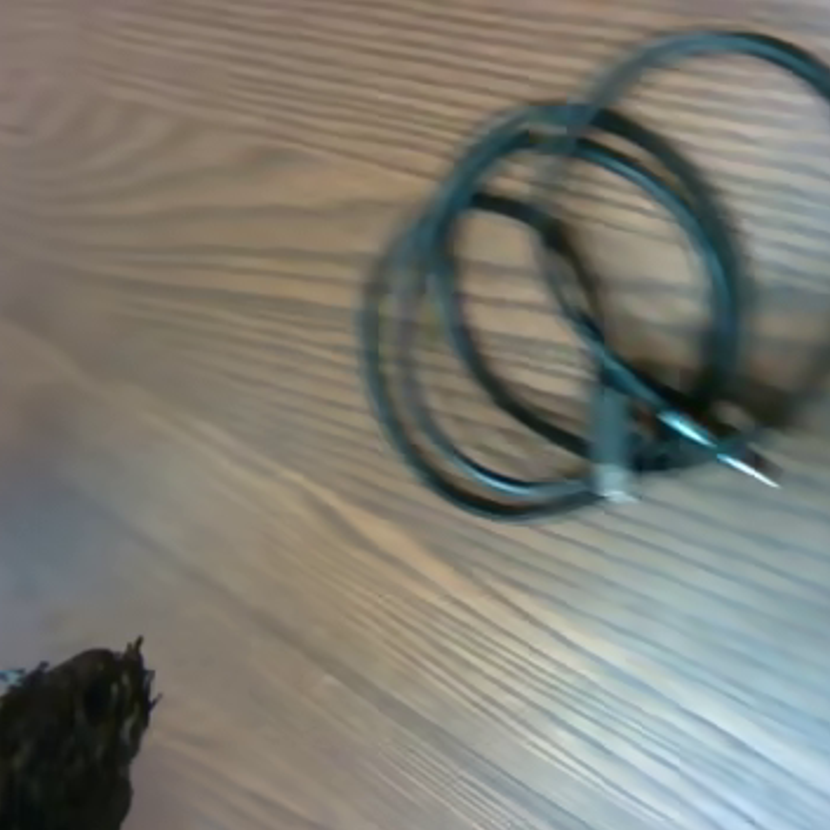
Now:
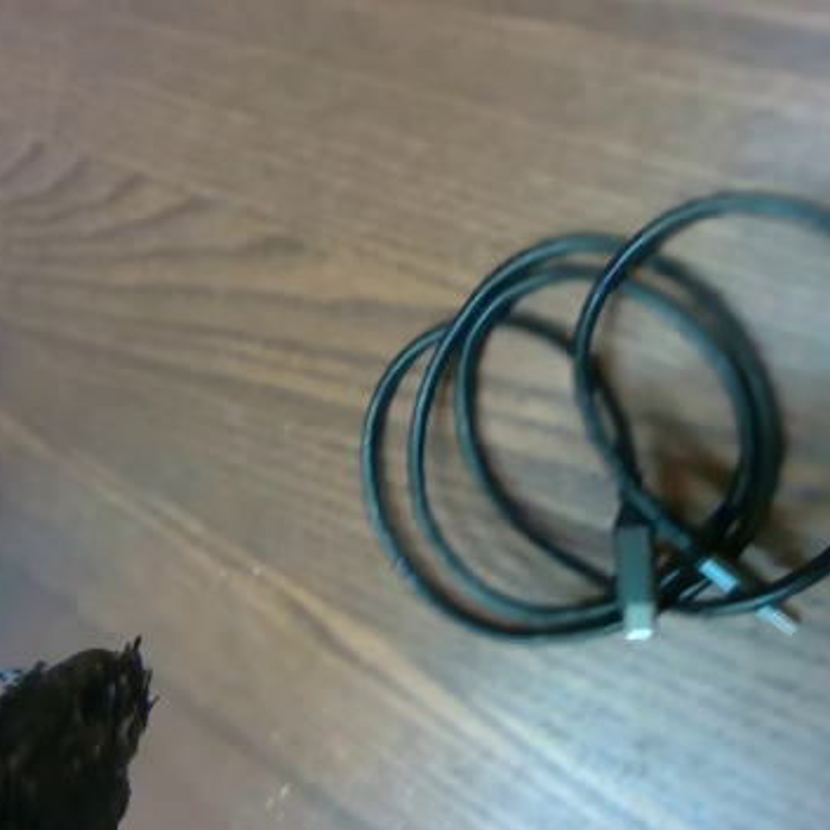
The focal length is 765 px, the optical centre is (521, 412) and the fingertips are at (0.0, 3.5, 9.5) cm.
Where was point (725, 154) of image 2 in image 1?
out of view
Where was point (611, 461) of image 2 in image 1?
[578, 328]
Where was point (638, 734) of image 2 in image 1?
[633, 598]
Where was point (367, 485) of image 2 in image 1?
[366, 381]
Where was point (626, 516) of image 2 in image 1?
[603, 383]
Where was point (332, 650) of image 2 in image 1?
[356, 543]
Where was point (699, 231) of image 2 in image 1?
[654, 82]
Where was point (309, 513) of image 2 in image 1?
[322, 415]
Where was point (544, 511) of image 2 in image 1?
[528, 387]
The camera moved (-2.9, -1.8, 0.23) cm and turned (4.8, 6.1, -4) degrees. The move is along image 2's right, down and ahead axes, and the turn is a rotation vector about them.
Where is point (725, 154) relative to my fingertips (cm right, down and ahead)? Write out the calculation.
Match in image 1: out of view, so can't triangulate
Estimated depth ~ 19.5 cm
Right of the camera = (x - centre x) * depth / focal length = (725 - 521) * 19.5 / 765 = 5.2 cm
Down from the camera = (y - centre y) * depth / focal length = (154 - 412) * 19.5 / 765 = -6.6 cm
From the fingertips = (right, down, depth) - fingertips = (5.2, -6.6, 19.5) - (0.0, 3.5, 9.5) = (5.2, -10.1, 10.0) cm
If I closed now, would that point be between the fingertips? no
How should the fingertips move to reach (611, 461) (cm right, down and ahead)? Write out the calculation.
Match in image 1: (578, 328)
Lens distortion: small
With the camera's turn undone = (578, 328) rotated by (-4.8, -6.1, 4) degrees = (500, 394)
Disparity in x = 500 - 611 = -111 px
Pixels from centre = 500 - 521 = -21 px
Depth = (focal length * move right - pixels from centre * move ahead) / disparity = (765 * (-2.9) - (-21) * 0.23) / (-111) = (-2218.5 - (-4.83)) / (-111) = -2213.67 / (-111) = 19.9 cm
Right of the camera = (x - centre x) * depth / focal length = (611 - 521) * 19.9 / 765 = 2.3 cm
Down from the camera = (y - centre y) * depth / focal length = (461 - 412) * 19.9 / 765 = 1.3 cm
From the fingertips = (right, down, depth) - fingertips = (2.3, 1.3, 19.9) - (0.0, 3.5, 9.5) = (2.3, -2.2, 10.4) cm
If I closed now, would that point be between the fingertips? no
